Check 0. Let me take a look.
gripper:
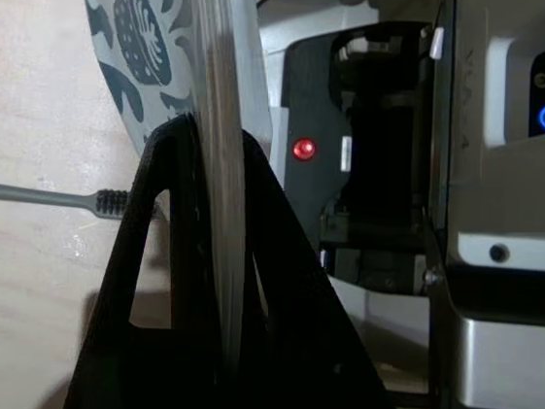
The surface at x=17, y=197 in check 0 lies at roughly 9.5 inches from the camera.
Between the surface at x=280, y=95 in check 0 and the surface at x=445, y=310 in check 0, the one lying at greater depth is the surface at x=280, y=95 in check 0.
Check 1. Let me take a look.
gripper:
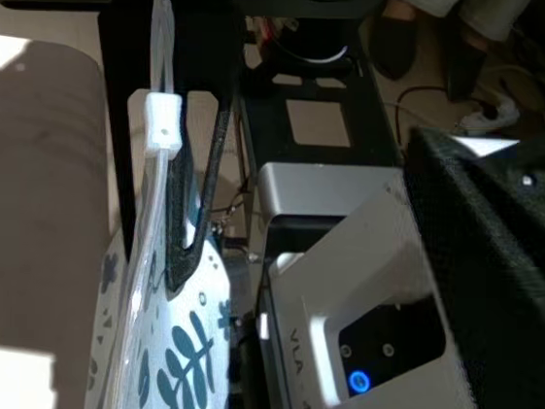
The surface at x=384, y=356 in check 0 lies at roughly 31.7 inches from the camera.
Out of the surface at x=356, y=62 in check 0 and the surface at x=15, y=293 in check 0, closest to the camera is the surface at x=15, y=293 in check 0.
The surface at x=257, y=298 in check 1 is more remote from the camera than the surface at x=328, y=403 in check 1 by 4.0 inches.
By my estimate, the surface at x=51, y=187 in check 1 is 12.5 inches from the camera.
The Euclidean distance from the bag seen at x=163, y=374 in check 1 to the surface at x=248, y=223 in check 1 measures 17.0 inches.
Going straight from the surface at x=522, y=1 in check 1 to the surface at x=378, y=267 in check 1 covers 61.2 inches.
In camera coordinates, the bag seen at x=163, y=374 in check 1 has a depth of 5.8 inches.
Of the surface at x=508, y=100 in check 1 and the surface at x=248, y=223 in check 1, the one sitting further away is the surface at x=508, y=100 in check 1.
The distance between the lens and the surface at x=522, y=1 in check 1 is 68.1 inches.
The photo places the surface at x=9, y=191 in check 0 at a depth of 9.5 inches.
